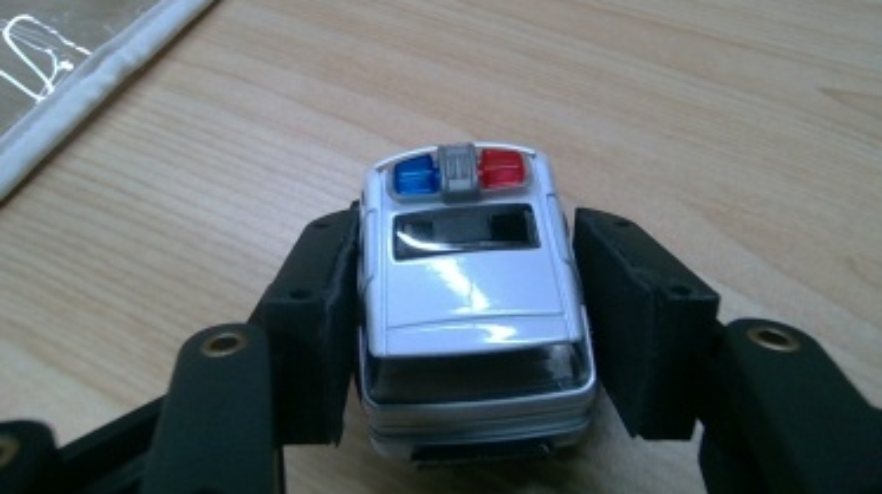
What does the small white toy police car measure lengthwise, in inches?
Somewhere around 2.0 in.
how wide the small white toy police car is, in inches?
The small white toy police car: about 1.2 in.
